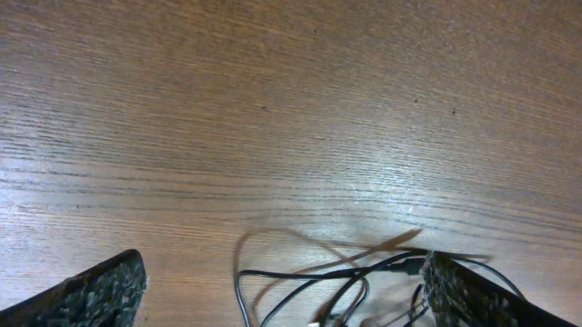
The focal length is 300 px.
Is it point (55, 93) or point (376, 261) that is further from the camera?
point (376, 261)

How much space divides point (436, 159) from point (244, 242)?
0.140 metres

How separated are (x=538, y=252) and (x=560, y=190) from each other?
75 millimetres

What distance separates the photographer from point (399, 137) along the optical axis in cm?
17.9

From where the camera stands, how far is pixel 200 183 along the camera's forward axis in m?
0.173

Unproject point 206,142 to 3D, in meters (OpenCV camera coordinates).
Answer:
(-0.046, -0.012, 0.161)

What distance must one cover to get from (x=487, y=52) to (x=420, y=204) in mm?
105

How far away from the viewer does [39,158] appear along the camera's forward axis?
0.492 ft

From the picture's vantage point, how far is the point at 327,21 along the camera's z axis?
0.458 feet

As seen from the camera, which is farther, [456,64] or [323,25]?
[456,64]

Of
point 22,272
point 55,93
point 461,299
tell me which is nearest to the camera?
point 461,299

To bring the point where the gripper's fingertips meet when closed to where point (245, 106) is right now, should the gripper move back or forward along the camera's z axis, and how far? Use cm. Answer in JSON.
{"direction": "forward", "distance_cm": 5.9}

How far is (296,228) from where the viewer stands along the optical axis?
0.204 m

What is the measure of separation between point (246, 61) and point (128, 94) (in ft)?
0.195

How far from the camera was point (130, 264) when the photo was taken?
85mm

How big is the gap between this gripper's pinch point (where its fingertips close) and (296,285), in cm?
15.4

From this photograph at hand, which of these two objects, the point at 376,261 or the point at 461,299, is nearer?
the point at 461,299

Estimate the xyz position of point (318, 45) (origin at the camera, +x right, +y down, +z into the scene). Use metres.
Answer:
(0.013, -0.058, 0.145)

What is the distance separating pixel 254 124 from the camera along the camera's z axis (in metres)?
0.160

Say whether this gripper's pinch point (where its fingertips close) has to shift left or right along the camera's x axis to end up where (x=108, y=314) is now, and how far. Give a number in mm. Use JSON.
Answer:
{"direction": "left", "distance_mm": 48}

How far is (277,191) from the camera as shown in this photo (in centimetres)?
18.5

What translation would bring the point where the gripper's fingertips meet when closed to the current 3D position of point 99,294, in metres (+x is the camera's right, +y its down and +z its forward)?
(-0.046, -0.002, -0.024)

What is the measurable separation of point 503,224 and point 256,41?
24.1cm

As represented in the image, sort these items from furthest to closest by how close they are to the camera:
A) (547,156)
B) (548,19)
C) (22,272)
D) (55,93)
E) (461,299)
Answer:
(547,156)
(22,272)
(548,19)
(55,93)
(461,299)

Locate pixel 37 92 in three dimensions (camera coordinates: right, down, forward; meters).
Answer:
(-0.117, -0.033, 0.134)

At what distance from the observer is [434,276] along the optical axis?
0.092 metres
